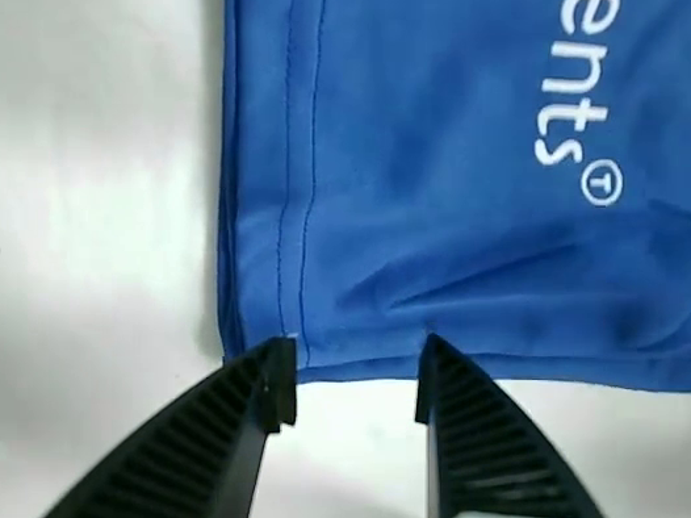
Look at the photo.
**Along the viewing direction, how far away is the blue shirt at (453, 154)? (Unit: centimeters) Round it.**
17

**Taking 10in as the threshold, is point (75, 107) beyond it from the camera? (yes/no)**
no

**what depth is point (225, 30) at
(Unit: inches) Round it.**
6

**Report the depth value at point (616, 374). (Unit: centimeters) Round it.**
21

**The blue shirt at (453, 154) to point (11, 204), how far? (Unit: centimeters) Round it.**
13

